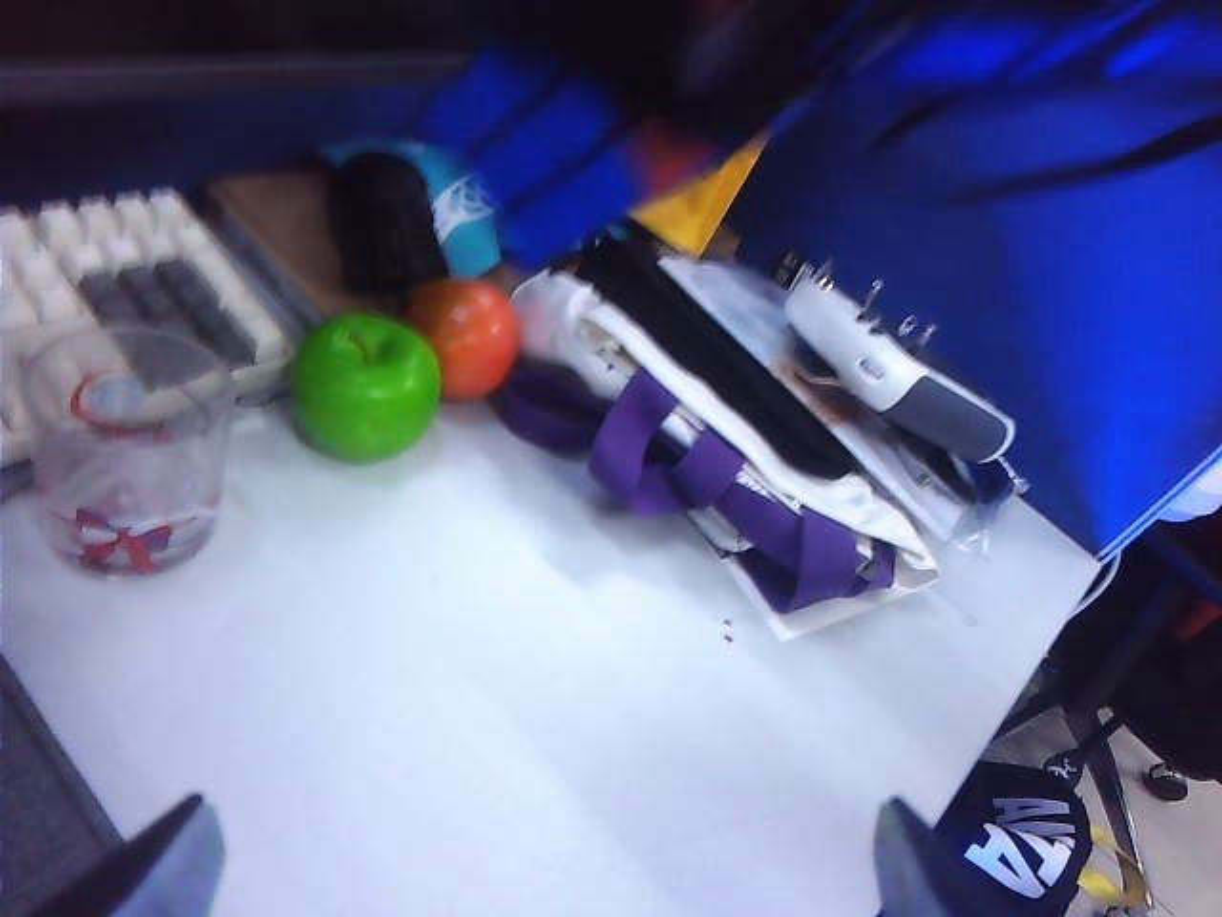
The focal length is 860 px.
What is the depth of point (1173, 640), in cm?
112.6
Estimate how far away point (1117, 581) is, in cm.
109.3
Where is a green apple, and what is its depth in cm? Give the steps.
Position in the image: (367, 373)
Edges: (291, 386), (440, 386)
Span in the image = 440 - 291 = 149 px
Actual span ≈ 7.7 cm
Distance = focal length × actual span / span in the image = 860 × 7.7 / 149 = 44.4 cm
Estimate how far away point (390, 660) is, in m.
0.42
